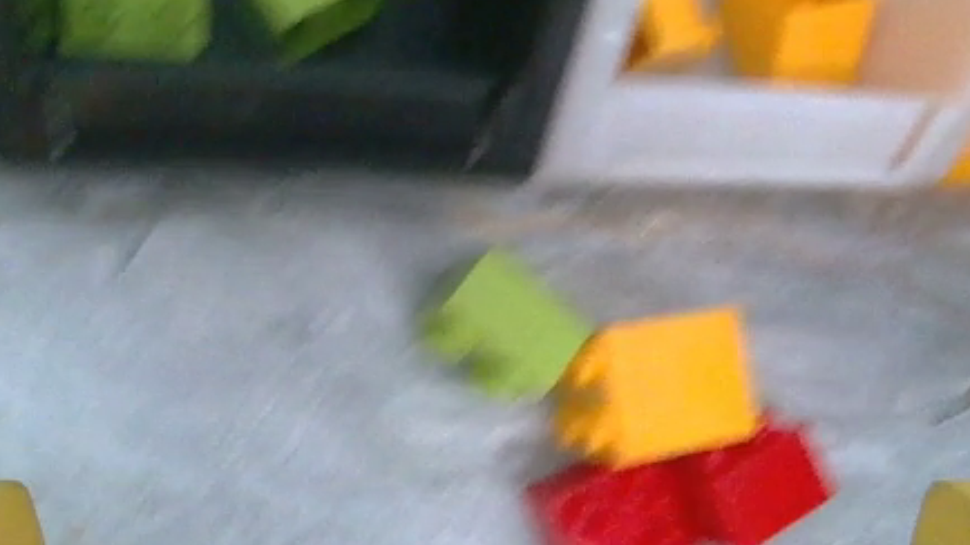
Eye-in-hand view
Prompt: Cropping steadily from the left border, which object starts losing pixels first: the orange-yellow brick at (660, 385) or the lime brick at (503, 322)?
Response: the lime brick

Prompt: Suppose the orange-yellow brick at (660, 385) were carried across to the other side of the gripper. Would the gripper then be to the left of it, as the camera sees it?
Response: no

